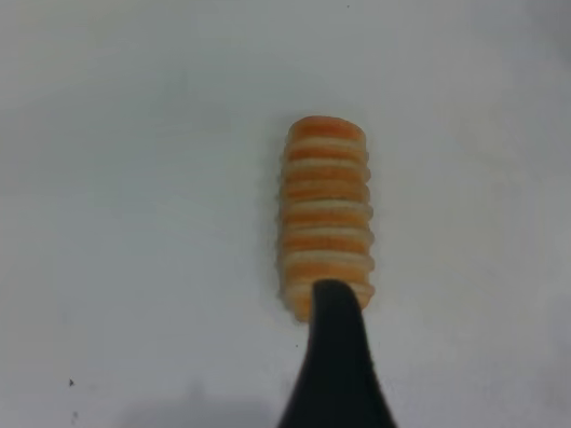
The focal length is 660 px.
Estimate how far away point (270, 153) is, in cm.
51.3
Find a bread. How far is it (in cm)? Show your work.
Position in the image: (327, 238)
Edge pixels: (281, 219), (372, 216)
Apparent size = sqrt((372 - 281)**2 + (219 - 216)**2) = 91 px
Real size ~ 6.3 cm
Depth = focal length * real size / apparent size = 660 * 6.3 / 91 = 45.7 cm
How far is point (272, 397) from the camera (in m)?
0.45
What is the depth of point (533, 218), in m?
0.49
